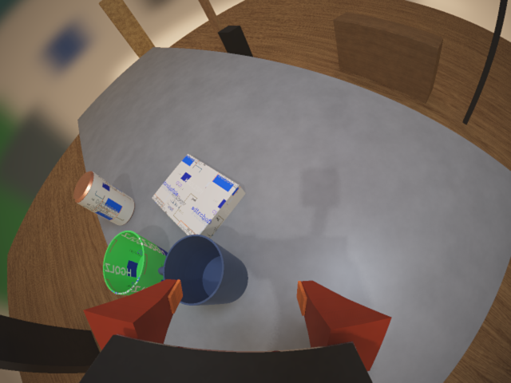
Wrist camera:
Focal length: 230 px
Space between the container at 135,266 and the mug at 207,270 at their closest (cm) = 1.8 centimeters
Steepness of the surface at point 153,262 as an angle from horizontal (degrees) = 85 deg
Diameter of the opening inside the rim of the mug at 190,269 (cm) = 7.7 centimeters
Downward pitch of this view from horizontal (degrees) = 56 deg
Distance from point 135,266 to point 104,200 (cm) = 13.2 centimeters
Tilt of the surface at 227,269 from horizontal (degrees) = 89 deg
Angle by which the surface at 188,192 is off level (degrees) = 0 deg
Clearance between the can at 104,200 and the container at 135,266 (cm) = 8.6 centimeters
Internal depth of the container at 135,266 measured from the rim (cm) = 7.0 centimeters
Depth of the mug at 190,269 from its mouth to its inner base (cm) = 8.1 centimeters
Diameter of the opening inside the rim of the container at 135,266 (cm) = 9.3 centimeters
